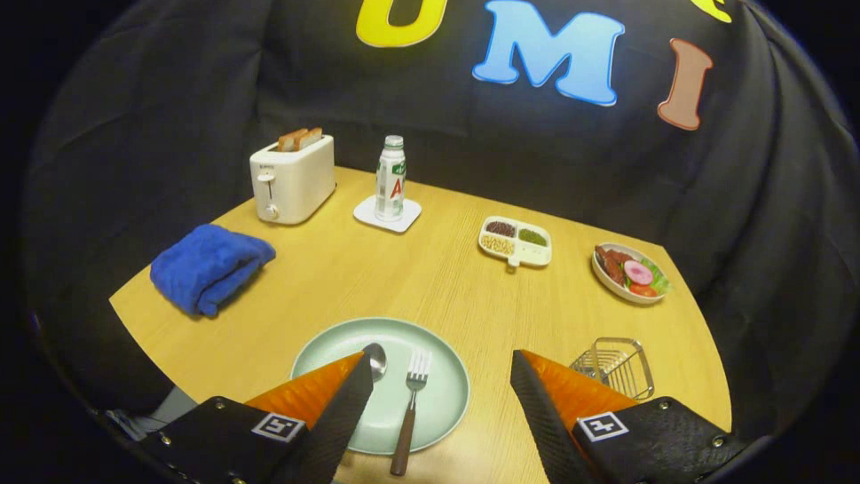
Would a ruler show the divided snack tray seen at [501, 242] as wider than 20cm? True or false?
false
Give the depth of the blue cloth relative to the camera. Give it in cm.
Around 25cm.
Of the two, the white toaster and the pale green plate, which is closest to the camera?
The pale green plate, I think.
the depth at the coaster? Give it in cm.
It's roughly 55cm from the lens.
